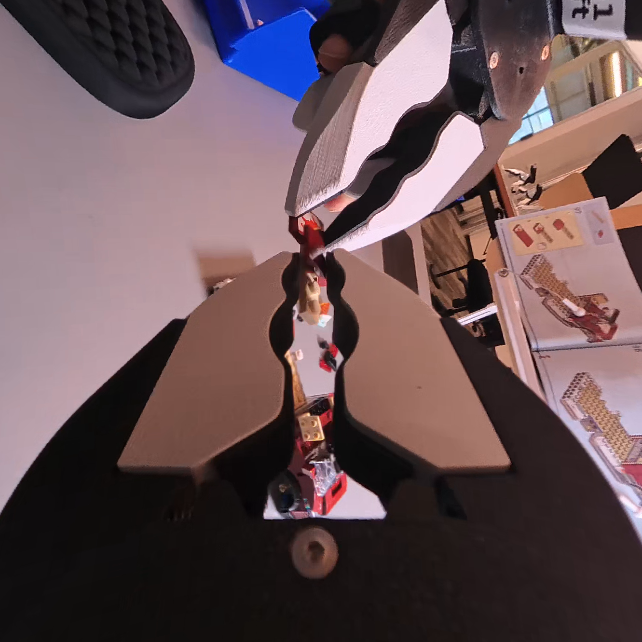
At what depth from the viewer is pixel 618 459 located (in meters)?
0.396

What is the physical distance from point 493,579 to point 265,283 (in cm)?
7.9

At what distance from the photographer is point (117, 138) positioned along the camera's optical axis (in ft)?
0.820

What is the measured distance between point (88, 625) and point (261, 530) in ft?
0.068

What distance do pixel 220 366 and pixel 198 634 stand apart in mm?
45

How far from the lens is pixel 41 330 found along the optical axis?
0.193 meters

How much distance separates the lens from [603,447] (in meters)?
0.401

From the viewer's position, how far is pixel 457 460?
0.223 feet

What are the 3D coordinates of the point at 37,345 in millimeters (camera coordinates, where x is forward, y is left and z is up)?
(190, 139, -10)

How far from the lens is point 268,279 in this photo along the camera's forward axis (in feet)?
0.359

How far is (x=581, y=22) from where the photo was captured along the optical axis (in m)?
0.154

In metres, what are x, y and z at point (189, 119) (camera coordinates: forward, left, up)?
(0.313, 0.113, 0.174)

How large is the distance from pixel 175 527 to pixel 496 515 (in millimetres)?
46

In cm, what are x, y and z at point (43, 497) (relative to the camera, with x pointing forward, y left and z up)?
(6.2, 4.2, -2.6)

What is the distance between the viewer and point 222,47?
357 mm

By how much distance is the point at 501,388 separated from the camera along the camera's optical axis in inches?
3.13
